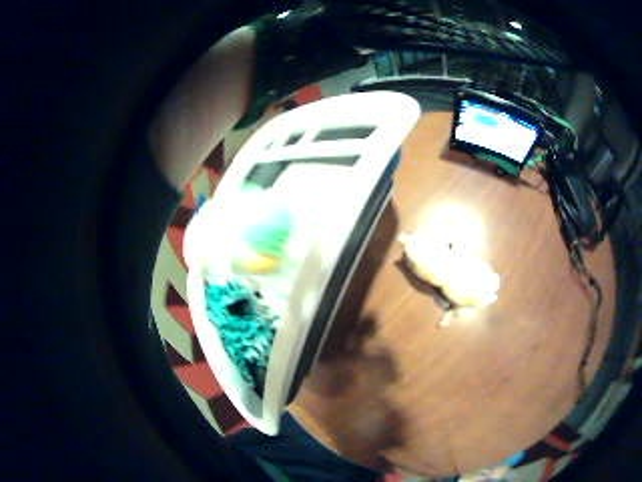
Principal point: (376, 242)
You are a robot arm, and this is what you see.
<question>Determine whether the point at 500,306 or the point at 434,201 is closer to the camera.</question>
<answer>The point at 500,306.</answer>
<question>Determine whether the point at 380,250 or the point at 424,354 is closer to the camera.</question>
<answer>The point at 424,354.</answer>
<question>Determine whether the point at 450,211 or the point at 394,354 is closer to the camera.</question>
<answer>The point at 394,354.</answer>
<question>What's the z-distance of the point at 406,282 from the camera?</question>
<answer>0.192 m.</answer>
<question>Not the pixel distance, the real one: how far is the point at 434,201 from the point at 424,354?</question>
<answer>0.197 m.</answer>
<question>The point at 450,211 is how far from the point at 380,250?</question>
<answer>0.107 m.</answer>
